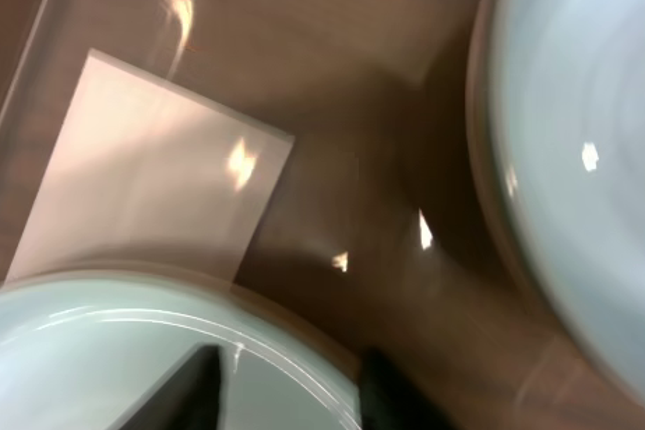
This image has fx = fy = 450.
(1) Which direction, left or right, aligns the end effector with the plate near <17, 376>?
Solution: left
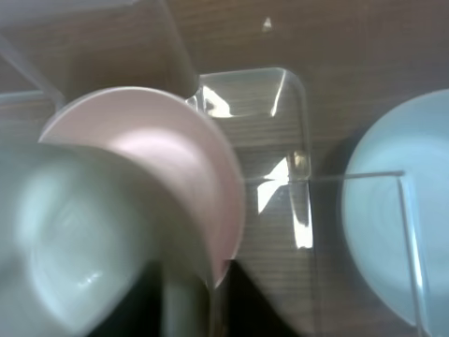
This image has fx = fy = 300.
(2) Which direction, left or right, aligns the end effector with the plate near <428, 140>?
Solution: right
